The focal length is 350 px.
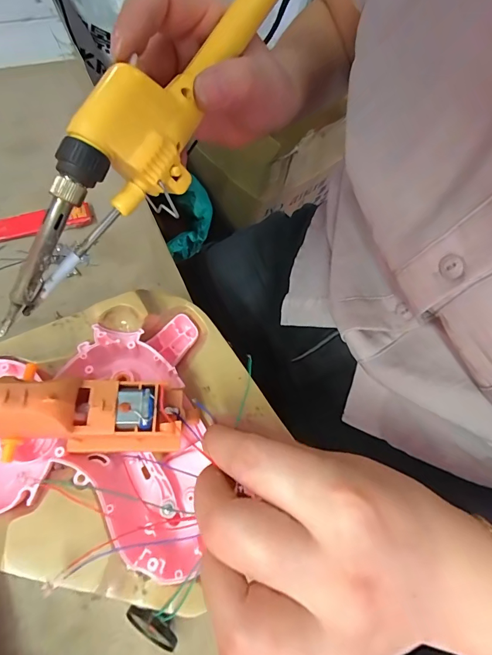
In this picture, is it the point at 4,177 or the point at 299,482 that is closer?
the point at 299,482

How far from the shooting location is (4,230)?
0.262 metres

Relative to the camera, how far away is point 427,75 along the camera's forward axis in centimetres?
17.8

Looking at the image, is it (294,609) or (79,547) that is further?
(79,547)

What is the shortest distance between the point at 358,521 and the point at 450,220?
0.435 ft

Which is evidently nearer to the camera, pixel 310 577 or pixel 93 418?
pixel 310 577

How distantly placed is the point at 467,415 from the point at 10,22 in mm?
622

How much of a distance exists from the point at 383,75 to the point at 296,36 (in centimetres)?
9.0

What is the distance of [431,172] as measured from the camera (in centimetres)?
17.8

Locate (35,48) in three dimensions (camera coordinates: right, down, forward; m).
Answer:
(-0.267, -0.353, 0.384)

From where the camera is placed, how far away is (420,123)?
181 mm

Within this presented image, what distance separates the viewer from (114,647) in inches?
7.84

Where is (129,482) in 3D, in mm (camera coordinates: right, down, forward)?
(-58, 74, 181)

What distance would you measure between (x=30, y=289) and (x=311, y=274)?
0.235 meters

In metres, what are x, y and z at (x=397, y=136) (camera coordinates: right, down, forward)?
(0.083, -0.107, 0.191)

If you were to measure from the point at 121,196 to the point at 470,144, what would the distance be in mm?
161

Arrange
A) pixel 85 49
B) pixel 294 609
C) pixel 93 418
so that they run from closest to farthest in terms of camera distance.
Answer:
pixel 294 609
pixel 93 418
pixel 85 49

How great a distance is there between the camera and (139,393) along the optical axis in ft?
0.537

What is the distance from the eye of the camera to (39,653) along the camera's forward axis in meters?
0.192

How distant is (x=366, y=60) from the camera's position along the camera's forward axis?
0.662 ft

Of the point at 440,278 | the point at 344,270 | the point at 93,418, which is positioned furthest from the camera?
the point at 344,270

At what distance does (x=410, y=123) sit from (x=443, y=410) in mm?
166

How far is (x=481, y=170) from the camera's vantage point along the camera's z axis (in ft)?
0.514
